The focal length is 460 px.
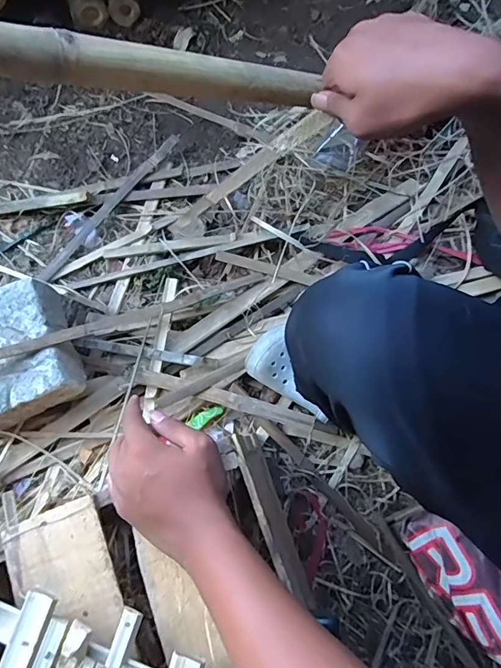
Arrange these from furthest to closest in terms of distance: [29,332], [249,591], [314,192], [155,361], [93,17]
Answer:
[93,17] > [314,192] > [155,361] > [29,332] > [249,591]

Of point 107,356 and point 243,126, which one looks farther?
point 243,126

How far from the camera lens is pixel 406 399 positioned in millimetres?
316

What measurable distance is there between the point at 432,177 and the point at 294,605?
77.0 centimetres

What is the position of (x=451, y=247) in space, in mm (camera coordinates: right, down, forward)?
(381, -166, 884)

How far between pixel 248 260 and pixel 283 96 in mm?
303

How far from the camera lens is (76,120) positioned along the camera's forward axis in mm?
942

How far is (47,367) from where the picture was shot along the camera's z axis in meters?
0.692

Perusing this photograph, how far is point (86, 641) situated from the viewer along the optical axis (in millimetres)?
387

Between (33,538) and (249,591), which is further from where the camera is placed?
(33,538)

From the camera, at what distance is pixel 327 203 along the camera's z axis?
87.6 cm

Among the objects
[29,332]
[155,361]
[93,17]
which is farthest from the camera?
[93,17]

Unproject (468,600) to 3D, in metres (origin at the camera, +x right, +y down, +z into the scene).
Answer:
(0.238, 0.290, 0.526)

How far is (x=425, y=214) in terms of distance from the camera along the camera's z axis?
2.886 feet

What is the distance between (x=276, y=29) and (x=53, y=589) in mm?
1081

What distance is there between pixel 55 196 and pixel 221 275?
1.150 feet

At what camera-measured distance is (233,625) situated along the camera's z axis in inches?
13.38

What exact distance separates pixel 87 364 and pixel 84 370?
1.1cm

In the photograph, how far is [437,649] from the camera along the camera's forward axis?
2.312ft

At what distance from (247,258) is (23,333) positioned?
1.285ft

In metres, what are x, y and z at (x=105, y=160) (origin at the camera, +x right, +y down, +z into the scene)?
(-0.294, -0.353, 0.917)

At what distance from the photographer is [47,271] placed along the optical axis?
86.1 centimetres

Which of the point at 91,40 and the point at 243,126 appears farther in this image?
the point at 243,126
